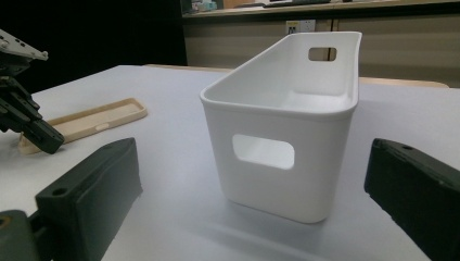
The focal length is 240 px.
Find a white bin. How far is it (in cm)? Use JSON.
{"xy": [299, 123], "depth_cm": 12.8}
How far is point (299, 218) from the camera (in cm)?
17.2
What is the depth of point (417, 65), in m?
1.25
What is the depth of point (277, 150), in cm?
26.2
